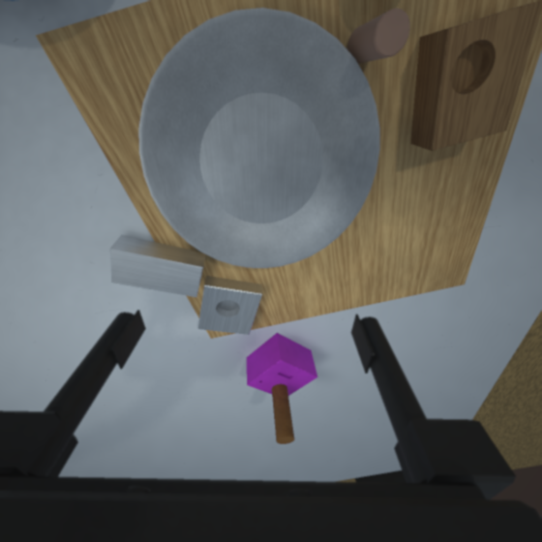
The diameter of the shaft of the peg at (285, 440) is 0.9 inches.
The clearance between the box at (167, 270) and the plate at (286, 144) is 0.5 inches.
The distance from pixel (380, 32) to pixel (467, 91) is 3.3 inches.
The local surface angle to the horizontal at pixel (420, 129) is 90 deg.
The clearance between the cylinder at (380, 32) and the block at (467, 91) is 1.2 inches.
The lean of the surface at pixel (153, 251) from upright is 0 deg.
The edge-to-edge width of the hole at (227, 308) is 1.0 inches.
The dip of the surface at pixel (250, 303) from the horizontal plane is 0 deg.
